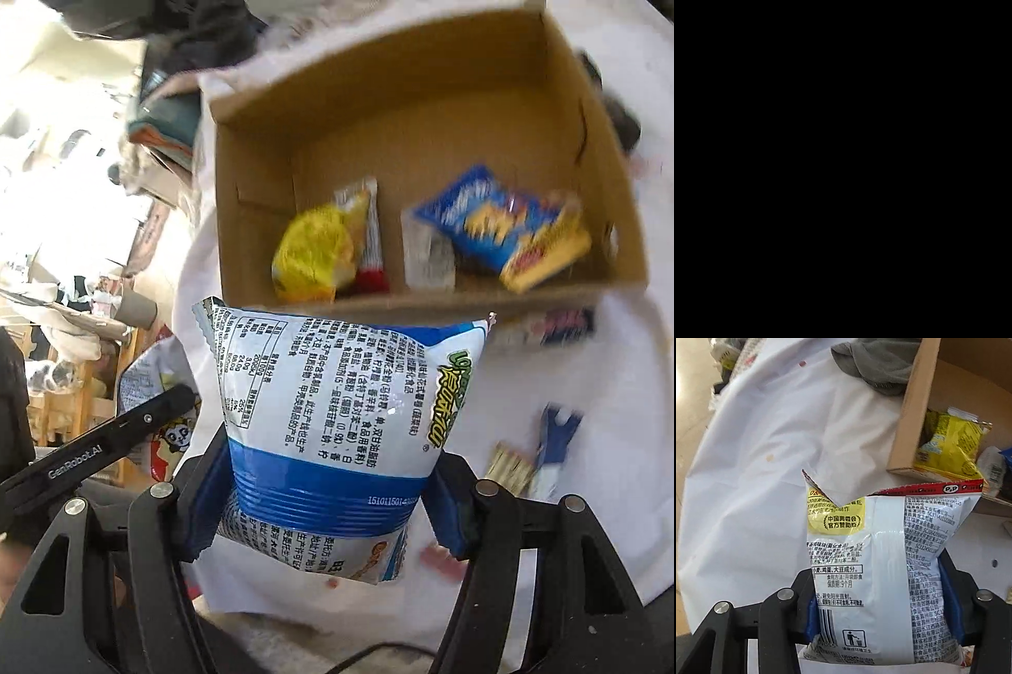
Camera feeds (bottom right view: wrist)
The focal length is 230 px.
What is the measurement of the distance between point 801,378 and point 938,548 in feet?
0.96

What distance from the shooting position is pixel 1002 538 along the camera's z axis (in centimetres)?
24.1

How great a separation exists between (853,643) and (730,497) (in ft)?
0.72

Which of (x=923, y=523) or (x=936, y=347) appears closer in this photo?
(x=923, y=523)

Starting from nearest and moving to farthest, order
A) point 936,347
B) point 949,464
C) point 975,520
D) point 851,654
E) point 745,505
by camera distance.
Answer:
1. point 851,654
2. point 936,347
3. point 949,464
4. point 745,505
5. point 975,520

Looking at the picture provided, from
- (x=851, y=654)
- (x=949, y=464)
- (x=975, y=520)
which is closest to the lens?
(x=851, y=654)

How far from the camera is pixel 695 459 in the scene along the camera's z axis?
0.771 ft

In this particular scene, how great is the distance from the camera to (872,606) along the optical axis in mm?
72

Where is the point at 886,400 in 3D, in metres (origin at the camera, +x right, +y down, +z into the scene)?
(0.053, -0.143, 0.277)

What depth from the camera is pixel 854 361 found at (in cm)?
26.6

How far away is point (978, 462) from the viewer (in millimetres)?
253

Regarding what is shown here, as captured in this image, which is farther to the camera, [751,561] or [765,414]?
[765,414]

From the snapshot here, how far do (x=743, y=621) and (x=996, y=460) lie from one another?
1.040 ft

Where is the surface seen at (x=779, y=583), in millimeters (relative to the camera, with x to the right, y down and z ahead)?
(-66, 76, 209)

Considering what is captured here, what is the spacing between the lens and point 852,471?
247 millimetres

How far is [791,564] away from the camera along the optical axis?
21.6 cm

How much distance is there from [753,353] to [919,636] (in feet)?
1.38

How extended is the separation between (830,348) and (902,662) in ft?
1.28

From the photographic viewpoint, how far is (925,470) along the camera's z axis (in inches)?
7.95

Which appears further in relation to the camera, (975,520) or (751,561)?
(975,520)

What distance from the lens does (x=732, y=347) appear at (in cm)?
45.2

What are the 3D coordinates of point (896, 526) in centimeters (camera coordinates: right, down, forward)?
(1.9, 0.7, 8.0)
